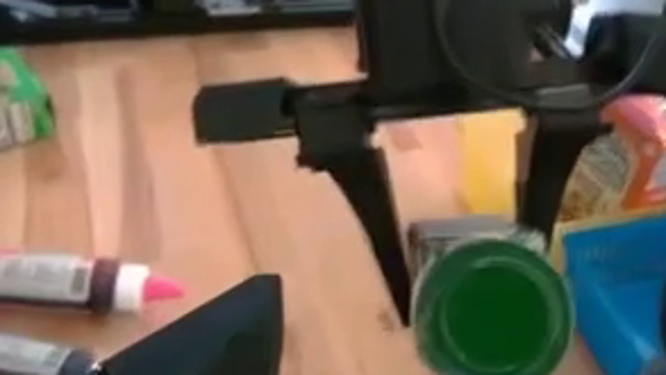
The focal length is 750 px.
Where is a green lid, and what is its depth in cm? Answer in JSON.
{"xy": [494, 317], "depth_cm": 20.3}
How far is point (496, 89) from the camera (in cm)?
21.2
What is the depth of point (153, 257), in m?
0.498
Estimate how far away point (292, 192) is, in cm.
56.8
